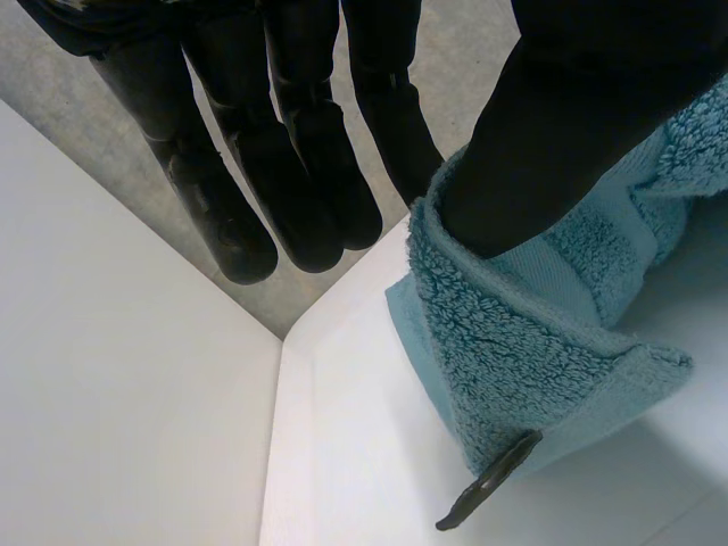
What's the camera depth reading for the surface at (314, 340)?
[1] 14 in
[2] 35 in
[3] 22 in
3
Along the viewing direction, how far away is the surface at (302, 515)?
[1] 8 in
[2] 13 in
2
What depth does the camera see the surface at (31, 497) at?
[1] 2 in
[2] 21 in
[3] 10 in
[4] 4 in
3
Ranking the surface at (106, 175) and the surface at (5, 245) by distance from the camera, which comes out farther?
[1] the surface at (5, 245)
[2] the surface at (106, 175)
2
I'd like the distance from the camera to the surface at (256, 374).
[1] 21 in
[2] 11 in
1
